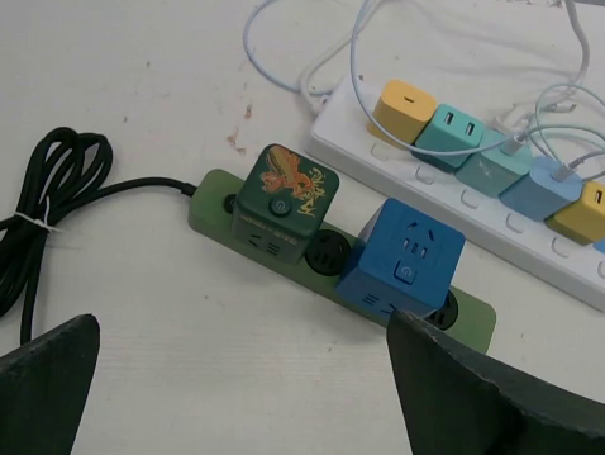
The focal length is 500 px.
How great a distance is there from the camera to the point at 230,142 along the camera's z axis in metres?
0.426

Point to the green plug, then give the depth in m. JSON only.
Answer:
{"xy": [289, 189], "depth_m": 0.317}

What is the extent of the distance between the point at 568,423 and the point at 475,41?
0.530 meters

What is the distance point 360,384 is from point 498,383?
0.957ft

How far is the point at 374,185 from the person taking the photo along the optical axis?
42.8cm

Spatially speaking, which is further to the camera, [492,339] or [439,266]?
[492,339]

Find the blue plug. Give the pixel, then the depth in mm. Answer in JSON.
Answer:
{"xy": [405, 252], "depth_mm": 316}

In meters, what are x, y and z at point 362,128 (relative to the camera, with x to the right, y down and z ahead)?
(0.050, -0.083, 0.421)

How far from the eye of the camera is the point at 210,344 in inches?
14.07

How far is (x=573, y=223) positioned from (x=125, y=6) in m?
0.439

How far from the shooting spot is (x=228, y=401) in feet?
1.132

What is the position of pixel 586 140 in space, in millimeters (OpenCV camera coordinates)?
(279, -86, 501)

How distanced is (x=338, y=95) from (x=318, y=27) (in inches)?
4.31

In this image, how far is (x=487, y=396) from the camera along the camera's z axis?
0.085m

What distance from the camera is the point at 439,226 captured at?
0.330 meters

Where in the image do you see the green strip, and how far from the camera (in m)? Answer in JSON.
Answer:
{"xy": [219, 211], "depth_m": 0.371}

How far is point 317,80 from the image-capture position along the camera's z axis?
469 millimetres

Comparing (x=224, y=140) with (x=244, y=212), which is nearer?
(x=244, y=212)

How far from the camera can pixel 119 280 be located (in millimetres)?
361

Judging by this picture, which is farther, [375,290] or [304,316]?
[304,316]
